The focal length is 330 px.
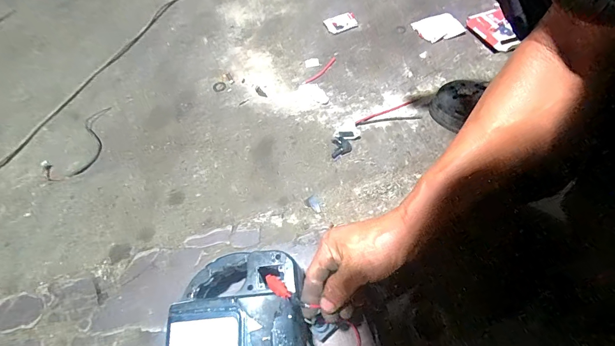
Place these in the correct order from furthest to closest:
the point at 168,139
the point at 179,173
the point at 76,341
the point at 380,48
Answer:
1. the point at 380,48
2. the point at 168,139
3. the point at 179,173
4. the point at 76,341

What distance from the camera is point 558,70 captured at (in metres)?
0.266

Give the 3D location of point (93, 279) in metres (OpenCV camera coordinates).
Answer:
(-0.330, 0.164, 0.504)

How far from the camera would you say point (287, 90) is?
71.7 centimetres

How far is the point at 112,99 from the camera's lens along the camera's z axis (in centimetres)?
76.2

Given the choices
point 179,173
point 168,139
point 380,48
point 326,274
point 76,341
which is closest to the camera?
point 326,274

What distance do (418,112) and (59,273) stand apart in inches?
26.22

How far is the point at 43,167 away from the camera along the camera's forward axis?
0.667 metres

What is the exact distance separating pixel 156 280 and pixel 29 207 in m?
0.328

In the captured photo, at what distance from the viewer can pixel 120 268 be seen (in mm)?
508

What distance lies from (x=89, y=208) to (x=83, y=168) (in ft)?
0.421

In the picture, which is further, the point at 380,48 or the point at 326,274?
the point at 380,48

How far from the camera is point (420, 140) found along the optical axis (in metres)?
0.578

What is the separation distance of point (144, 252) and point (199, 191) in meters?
0.130

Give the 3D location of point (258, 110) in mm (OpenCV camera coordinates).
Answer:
(-105, -135, 700)

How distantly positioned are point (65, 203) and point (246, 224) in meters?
0.363

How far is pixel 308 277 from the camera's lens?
1.107 feet

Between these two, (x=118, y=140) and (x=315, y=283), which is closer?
(x=315, y=283)

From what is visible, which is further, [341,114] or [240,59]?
[240,59]

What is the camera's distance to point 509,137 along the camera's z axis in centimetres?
28.7

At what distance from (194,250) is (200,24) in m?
0.600

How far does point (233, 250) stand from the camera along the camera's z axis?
1.646 feet

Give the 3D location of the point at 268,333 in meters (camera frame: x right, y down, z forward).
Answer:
(-0.042, 0.174, 0.355)
